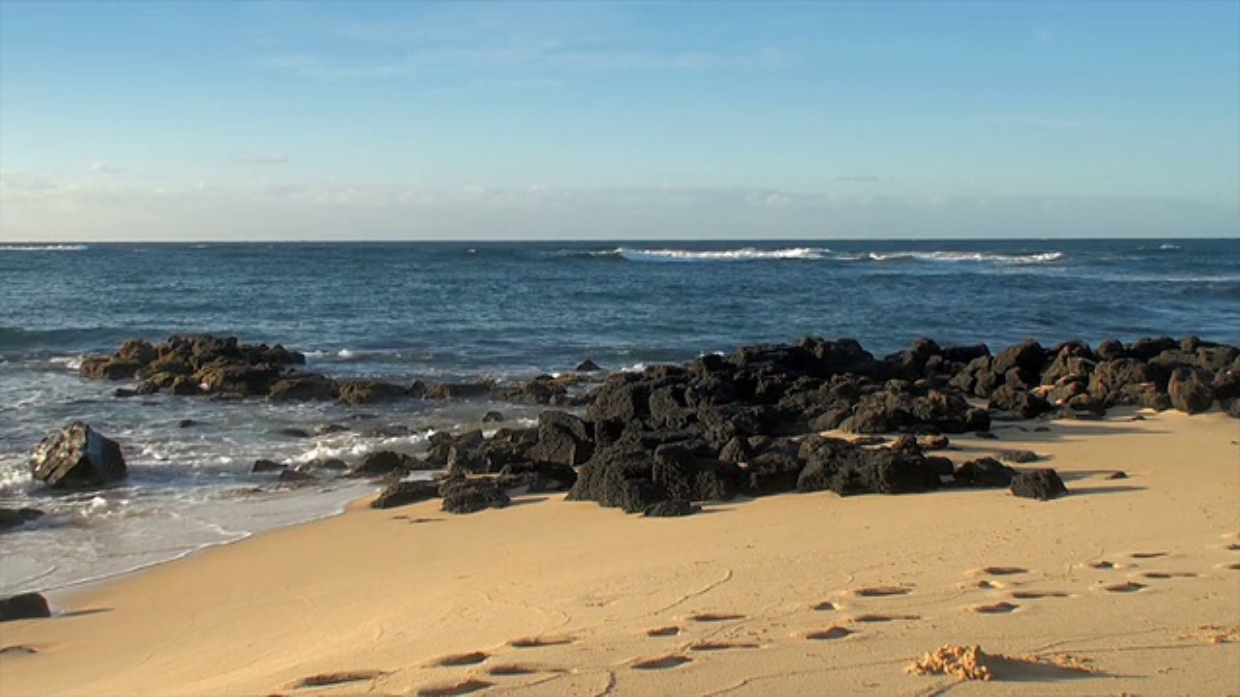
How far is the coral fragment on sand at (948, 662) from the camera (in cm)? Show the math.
Opposite edges: (905, 668), (991, 668)
Real size ≈ 37.4 cm
Size in the image = 991 - 905 = 86 px
Focal length ≈ 1100 px
Depth = focal length × real size / size in the image = 1100 × 37.4 / 86 = 478.4 cm
